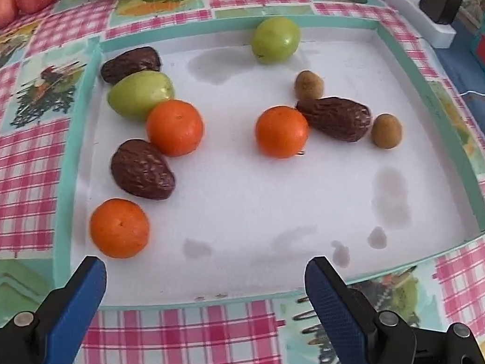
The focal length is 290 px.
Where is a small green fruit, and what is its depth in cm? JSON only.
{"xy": [138, 92], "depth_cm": 19.6}
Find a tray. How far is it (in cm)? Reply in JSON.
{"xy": [242, 223], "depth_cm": 17.9}
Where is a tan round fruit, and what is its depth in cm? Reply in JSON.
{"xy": [387, 128], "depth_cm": 17.6}
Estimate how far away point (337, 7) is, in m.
0.27
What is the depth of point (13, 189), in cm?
21.4
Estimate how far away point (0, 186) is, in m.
0.22
